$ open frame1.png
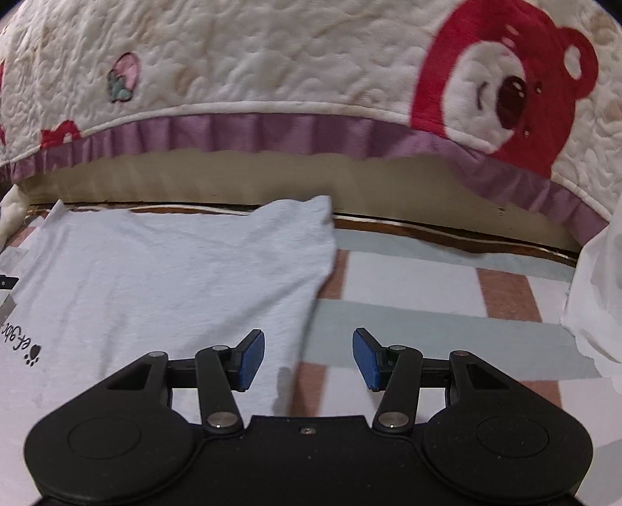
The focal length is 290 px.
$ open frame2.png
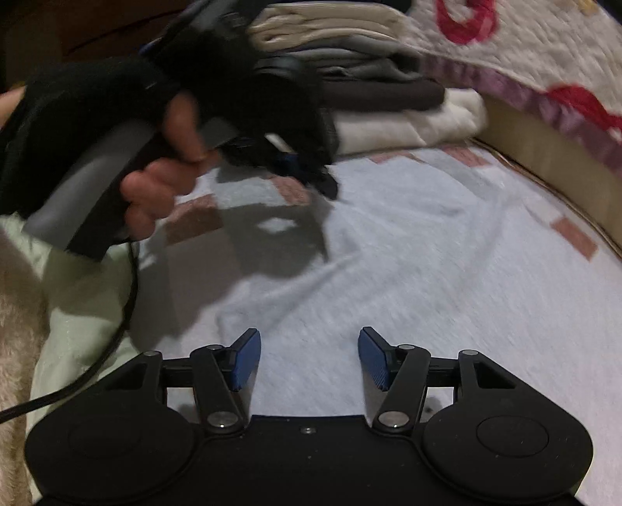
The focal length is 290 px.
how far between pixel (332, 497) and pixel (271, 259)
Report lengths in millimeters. Approx. 225 millimeters
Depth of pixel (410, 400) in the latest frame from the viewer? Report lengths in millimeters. Approx. 64 millimeters
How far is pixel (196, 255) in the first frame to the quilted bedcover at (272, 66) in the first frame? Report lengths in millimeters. Approx. 213 millimeters
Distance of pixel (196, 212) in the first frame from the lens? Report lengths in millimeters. Approx. 362 millimeters
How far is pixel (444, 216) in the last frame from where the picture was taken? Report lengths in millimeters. Approx. 287 millimeters
